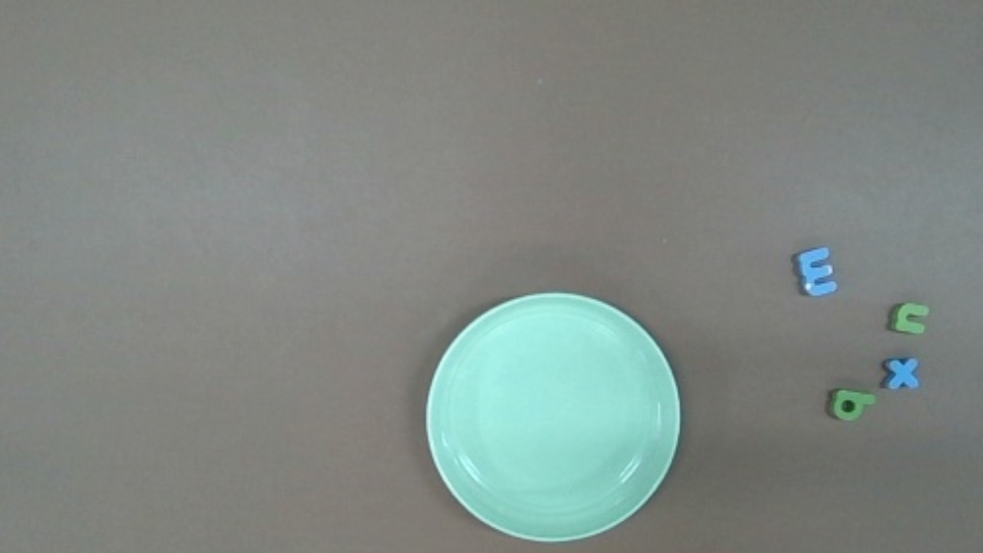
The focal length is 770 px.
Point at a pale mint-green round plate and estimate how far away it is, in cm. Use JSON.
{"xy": [553, 399], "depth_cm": 62.7}
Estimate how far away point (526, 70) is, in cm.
60.3
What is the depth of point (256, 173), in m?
0.61
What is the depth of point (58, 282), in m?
0.62
